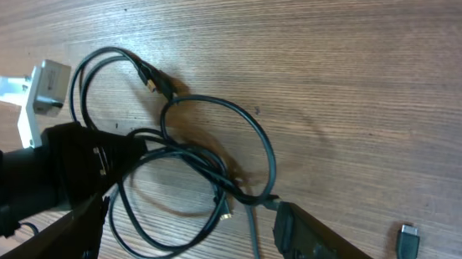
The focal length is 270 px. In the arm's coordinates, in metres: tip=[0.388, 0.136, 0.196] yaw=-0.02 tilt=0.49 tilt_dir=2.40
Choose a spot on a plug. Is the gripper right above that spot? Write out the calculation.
Plug: at (408, 238)
Spot straight below the gripper: (266, 128)
Gap right in the picture ~ 0.130 m
Gap up in the picture ~ -0.091 m
Picture right, in the arm's axes = (cos(yaw), sin(yaw)) = (cos(-0.02), sin(-0.02)) = (1.000, -0.020)
Picture up, in the arm's axes = (-sin(yaw), cos(yaw)) = (0.020, 1.000)
Move = gap right * picture right + gap up * picture up = 0.130 * (1.000, -0.020) + (-0.091) * (0.020, 1.000) = (0.128, -0.094) m
Target = tip + move = (0.388, 0.136) + (0.128, -0.094) = (0.516, 0.042) m
Length of the move = sqrt(0.128**2 + (-0.094)**2) = 0.159 m
Lined up (within 0.02 m)? 0.159 >= 0.02, so no
